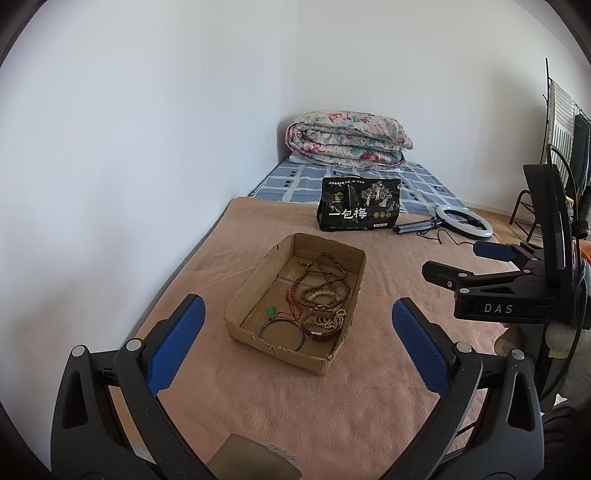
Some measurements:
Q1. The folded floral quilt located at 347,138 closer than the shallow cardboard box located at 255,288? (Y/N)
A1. N

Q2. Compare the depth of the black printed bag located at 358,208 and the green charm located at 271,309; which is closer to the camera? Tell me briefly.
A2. The green charm, I think.

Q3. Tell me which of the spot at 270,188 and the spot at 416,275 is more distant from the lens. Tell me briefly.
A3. The spot at 270,188, I'd say.

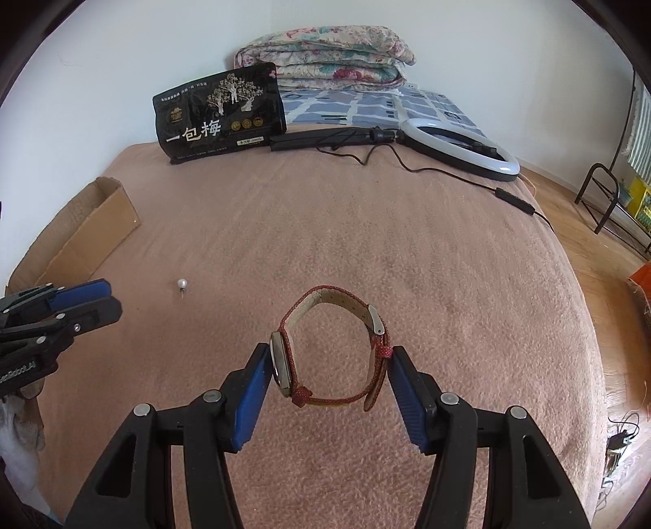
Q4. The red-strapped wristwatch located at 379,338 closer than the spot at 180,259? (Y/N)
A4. Y

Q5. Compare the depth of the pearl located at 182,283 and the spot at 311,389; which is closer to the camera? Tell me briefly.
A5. The spot at 311,389, I think.

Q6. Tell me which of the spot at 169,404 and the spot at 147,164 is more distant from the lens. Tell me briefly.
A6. The spot at 147,164, I'd say.

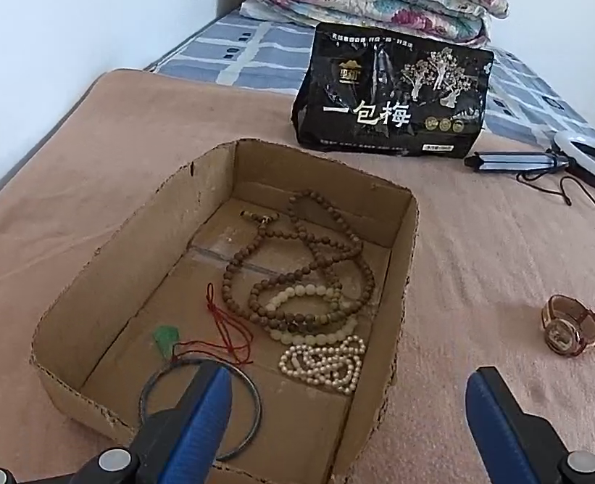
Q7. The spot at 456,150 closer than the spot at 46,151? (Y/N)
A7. N

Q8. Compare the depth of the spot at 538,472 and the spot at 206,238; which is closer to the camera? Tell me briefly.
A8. The spot at 538,472, I think.

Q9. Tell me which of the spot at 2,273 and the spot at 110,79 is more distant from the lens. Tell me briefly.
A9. The spot at 110,79, I'd say.

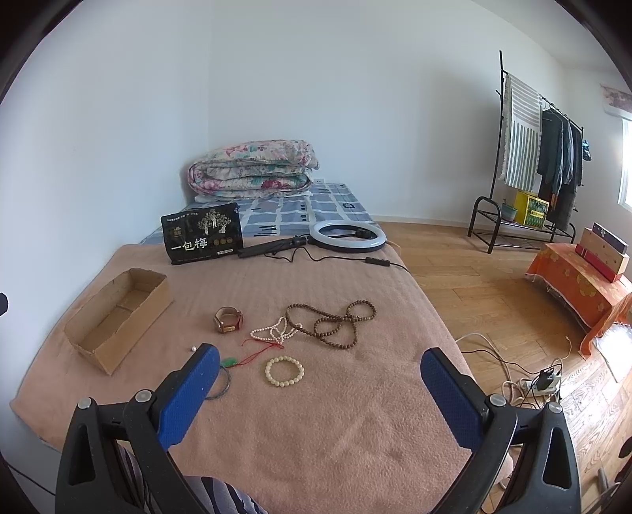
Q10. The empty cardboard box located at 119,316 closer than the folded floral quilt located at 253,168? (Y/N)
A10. Y

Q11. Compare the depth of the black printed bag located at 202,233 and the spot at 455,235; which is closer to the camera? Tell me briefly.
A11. The black printed bag located at 202,233, I think.

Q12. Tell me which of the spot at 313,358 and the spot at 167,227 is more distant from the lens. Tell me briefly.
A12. The spot at 167,227, I'd say.

